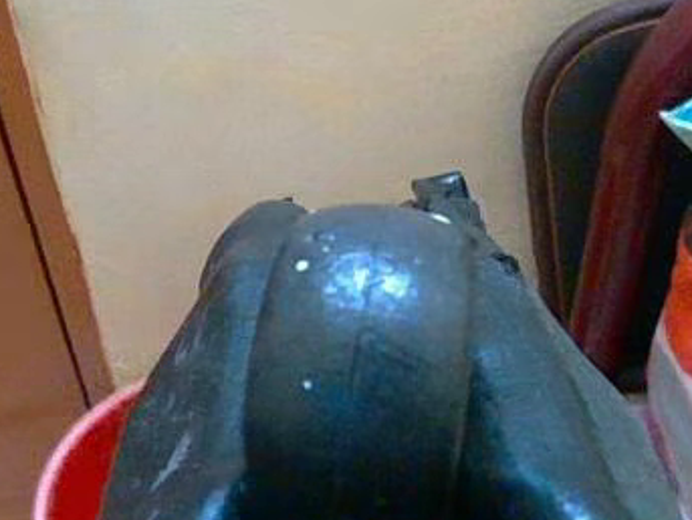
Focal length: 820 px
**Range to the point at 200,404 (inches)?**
About 2.6 inches.

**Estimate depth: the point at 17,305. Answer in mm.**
It's about 815 millimeters away.

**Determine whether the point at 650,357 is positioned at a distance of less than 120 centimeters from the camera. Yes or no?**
Yes.

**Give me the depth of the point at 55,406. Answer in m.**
About 0.900 meters from the camera.

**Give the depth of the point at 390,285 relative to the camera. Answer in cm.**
Somewhere near 6.2 centimeters.

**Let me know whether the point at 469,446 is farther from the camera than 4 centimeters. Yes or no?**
Yes.

